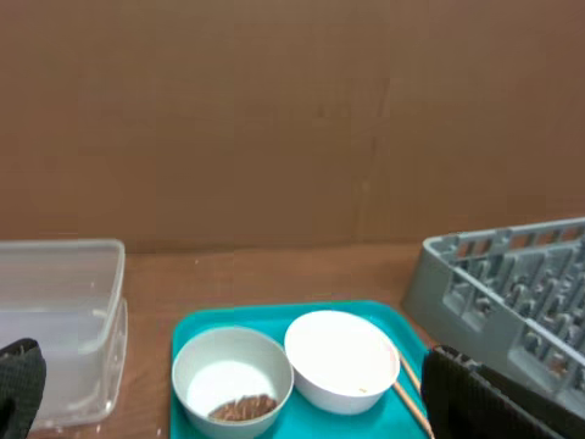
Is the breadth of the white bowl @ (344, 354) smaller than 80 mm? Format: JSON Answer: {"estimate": false}
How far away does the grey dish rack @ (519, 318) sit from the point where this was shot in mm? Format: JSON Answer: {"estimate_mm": 406}
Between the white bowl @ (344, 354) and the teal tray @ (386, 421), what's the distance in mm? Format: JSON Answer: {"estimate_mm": 84}
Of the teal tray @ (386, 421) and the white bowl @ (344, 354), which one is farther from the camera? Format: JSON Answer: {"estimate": "white bowl"}
